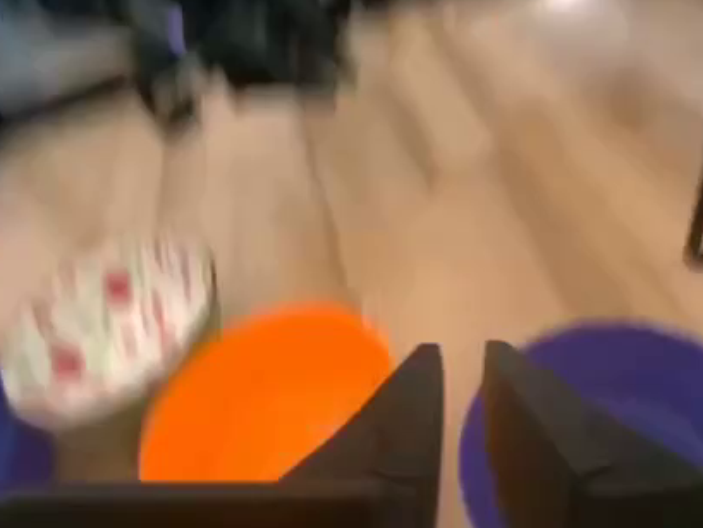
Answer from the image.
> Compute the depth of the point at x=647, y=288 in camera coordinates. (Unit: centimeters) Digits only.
28.8
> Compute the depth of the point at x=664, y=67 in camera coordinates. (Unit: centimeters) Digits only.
40.8
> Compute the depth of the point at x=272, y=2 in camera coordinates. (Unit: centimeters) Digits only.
34.5
